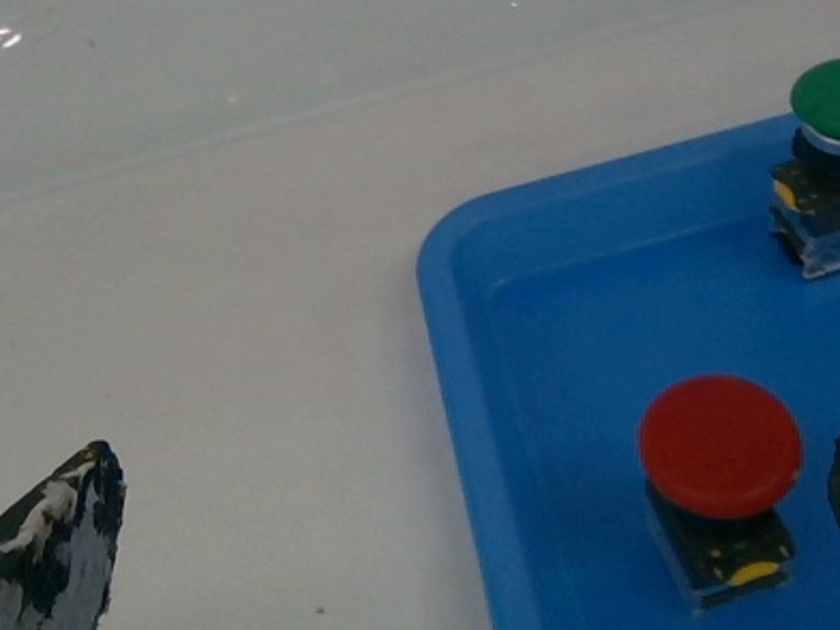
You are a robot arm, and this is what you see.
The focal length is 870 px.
Fingertips to the red button: how far (centimeters)? Just the number.
12.9
Need the left-right offset of the shallow blue tray wrt the fingertips. Report lengths in centimeters. Just the number. Count left as positive.
-6.1
what's the forward distance to the shallow blue tray from the fingertips along the gripper's axis
Report lengths in centimeters. Just the number.
21.9
